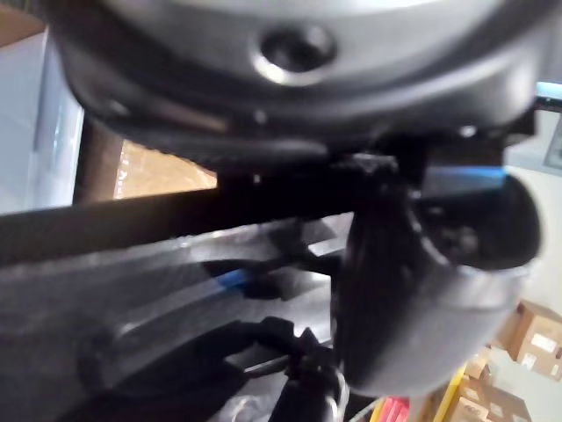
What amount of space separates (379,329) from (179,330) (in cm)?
6.4

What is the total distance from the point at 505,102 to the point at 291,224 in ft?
0.199

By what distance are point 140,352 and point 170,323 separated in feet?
0.042

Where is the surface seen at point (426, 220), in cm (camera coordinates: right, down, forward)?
(2.7, -0.1, 5.3)

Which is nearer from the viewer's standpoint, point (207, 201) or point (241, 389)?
point (207, 201)

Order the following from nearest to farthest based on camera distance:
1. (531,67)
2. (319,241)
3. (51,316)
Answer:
(531,67) → (51,316) → (319,241)

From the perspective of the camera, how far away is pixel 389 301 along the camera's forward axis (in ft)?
0.201

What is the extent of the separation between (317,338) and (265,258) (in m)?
0.056

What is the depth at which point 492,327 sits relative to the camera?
0.059 m

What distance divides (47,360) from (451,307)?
0.331ft

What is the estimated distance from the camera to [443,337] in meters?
0.061

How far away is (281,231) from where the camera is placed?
88 millimetres

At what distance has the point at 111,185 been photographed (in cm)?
25.3

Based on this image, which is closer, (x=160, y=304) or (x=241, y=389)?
(x=160, y=304)

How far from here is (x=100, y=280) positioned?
0.067 meters

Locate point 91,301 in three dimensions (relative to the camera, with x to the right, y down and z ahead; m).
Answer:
(-0.053, 0.020, 0.069)

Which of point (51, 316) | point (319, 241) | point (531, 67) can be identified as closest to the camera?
point (531, 67)

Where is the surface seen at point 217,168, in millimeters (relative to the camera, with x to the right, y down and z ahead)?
(-19, -14, 66)

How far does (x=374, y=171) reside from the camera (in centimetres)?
6.4

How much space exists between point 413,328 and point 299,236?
0.148 feet

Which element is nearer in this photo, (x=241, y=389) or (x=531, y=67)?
(x=531, y=67)

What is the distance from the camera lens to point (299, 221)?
8.8cm

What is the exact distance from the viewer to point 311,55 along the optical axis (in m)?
0.044
